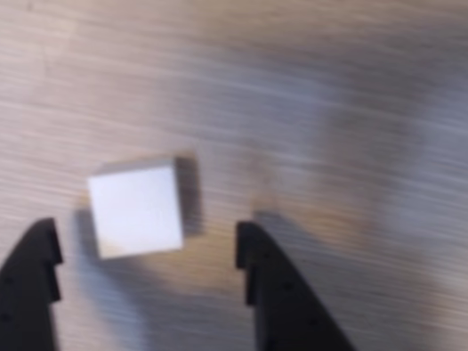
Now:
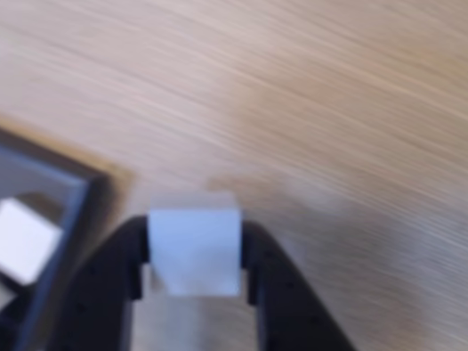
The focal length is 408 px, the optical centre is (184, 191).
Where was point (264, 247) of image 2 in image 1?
on the gripper
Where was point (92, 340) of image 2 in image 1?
on the gripper
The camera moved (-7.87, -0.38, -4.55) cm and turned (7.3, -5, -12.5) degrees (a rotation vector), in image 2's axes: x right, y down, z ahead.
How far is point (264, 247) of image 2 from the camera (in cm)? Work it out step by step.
Match in image 1: it moves with the camera, so can't triangulate
Estimated depth ≈ 11.1 cm
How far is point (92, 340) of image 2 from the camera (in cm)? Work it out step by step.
Match in image 1: it moves with the camera, so can't triangulate
Estimated depth ≈ 7.9 cm
